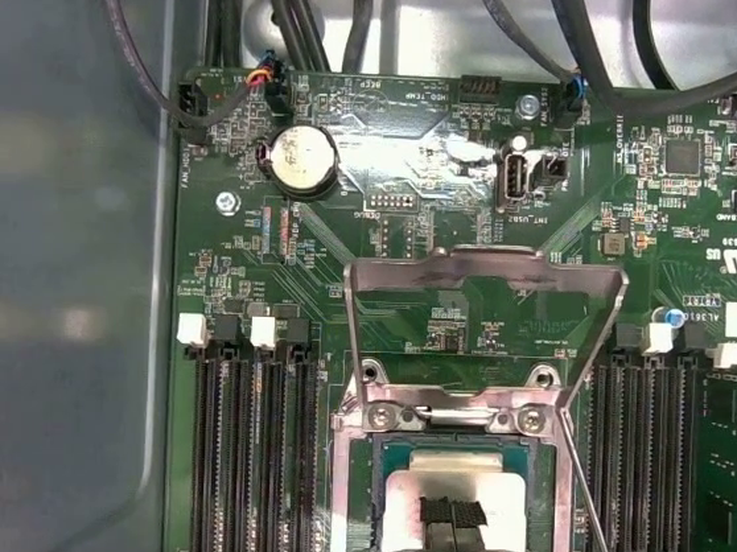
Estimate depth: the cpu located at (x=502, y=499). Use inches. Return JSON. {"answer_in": 6.3}
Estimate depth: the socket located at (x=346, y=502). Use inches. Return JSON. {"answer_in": 6.5}
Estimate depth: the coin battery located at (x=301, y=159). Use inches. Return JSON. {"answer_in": 6.4}
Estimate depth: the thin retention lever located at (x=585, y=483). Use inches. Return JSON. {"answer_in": 6.5}
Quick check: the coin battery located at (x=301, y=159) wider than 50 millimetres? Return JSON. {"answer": false}
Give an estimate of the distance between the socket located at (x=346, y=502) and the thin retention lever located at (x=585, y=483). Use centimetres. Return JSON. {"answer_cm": 7.6}
